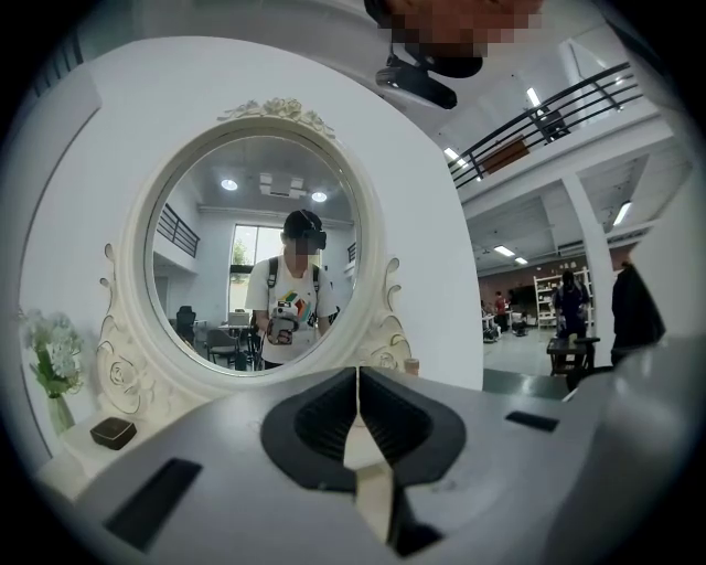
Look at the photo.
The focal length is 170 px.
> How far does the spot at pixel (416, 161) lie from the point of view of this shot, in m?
0.59 metres
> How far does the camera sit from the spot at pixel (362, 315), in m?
0.31 metres
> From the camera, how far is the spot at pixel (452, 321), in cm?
53 centimetres
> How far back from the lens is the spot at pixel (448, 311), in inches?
20 inches
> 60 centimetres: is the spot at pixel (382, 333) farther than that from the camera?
nope
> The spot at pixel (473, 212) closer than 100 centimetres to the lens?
nope
